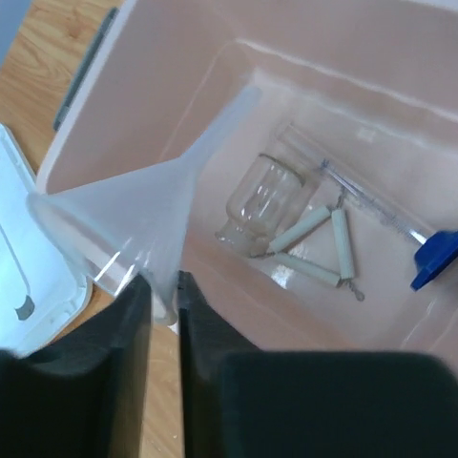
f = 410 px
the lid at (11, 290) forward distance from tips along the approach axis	18 cm
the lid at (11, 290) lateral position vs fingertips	left 20 cm
